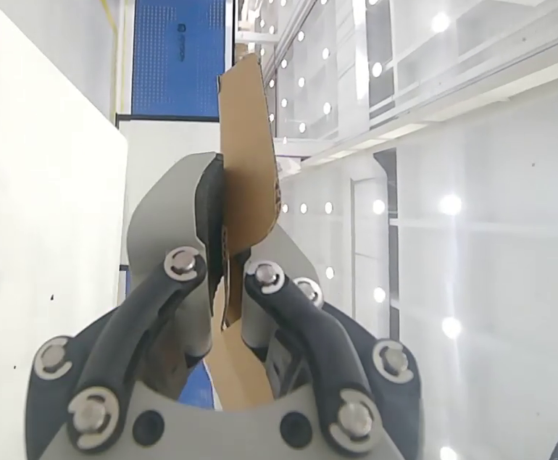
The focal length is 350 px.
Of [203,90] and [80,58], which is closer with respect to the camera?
[80,58]

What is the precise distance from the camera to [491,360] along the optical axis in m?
4.421

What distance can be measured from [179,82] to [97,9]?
100.2 cm

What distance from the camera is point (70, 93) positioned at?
1.316 ft

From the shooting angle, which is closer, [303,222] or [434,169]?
[434,169]

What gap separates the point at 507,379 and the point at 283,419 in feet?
16.848

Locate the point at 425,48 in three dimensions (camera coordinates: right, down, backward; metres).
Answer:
(2.014, -2.467, -4.714)

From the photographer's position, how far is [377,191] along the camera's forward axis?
588.6 cm

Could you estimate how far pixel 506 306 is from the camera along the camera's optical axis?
429.0 cm

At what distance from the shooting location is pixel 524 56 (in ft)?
12.573

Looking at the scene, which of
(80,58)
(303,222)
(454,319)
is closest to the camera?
(80,58)

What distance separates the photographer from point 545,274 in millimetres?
3942

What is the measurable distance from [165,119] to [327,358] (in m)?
3.396

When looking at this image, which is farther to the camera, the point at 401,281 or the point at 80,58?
the point at 401,281

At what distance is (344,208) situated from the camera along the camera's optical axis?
6.545 meters

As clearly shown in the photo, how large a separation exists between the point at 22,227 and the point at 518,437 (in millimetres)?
5186

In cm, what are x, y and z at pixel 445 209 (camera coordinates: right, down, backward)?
(219.1, -28.1, -492.3)

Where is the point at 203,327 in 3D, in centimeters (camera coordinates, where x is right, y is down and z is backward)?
(-2.1, 2.7, -9.9)

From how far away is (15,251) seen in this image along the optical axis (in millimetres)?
299

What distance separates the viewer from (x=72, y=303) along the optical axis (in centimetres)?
49.2

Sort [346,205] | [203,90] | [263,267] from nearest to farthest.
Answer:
1. [263,267]
2. [203,90]
3. [346,205]

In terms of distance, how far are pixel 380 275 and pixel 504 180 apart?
2306 millimetres

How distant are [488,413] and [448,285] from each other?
4.787 ft
